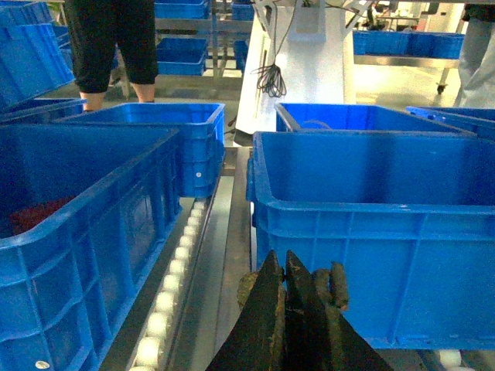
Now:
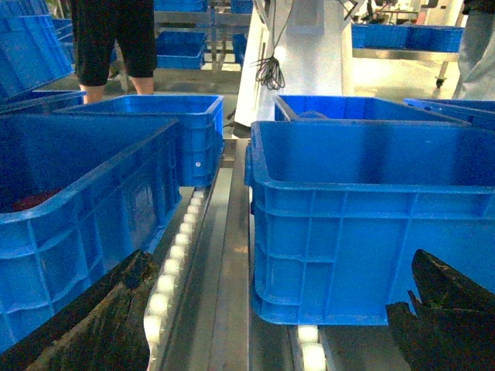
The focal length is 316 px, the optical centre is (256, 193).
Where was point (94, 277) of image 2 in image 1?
[90, 299]
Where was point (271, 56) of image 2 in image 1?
[273, 64]
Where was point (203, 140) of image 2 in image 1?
[204, 150]
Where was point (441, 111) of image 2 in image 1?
[444, 120]
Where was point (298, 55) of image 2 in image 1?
[299, 62]
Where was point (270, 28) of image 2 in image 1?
[271, 35]
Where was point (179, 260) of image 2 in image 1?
[178, 276]
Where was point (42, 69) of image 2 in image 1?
[42, 78]
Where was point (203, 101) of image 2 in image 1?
[204, 110]
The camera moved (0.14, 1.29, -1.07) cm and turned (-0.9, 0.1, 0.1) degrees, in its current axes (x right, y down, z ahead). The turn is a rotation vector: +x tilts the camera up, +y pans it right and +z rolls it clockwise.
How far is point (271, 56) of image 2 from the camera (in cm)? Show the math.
Same point in image 1: (273, 64)
Lens distortion: small
Without the rotation = (273, 64) rotated by (0.9, -0.1, -0.1) degrees = (272, 58)
Disparity in y = 58 - 56 = 2 px, too small to triangulate
Depth: about 123.9 cm
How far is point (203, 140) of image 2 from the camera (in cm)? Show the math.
Same point in image 1: (204, 150)
Lens distortion: small
Without the rotation = (204, 150) rotated by (0.9, -0.1, -0.1) degrees = (203, 145)
Disparity in y = 145 - 140 = 5 px, too small to triangulate
Depth: about 64.9 cm
